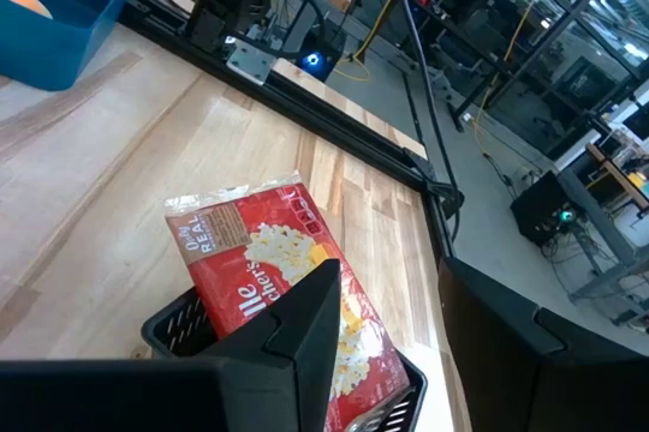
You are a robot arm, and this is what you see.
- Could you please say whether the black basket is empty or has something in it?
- The black basket has something in it.
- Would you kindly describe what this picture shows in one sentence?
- Two black gripper fingers are over a wooden tabletop where a red popcorn packet rests in a black basket, with a blue bin at the upper left and a cluttered workshop or lab in the background.
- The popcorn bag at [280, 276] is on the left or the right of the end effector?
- I'd say left.
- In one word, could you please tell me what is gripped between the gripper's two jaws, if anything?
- Nothing
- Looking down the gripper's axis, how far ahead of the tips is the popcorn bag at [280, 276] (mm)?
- 112 mm.
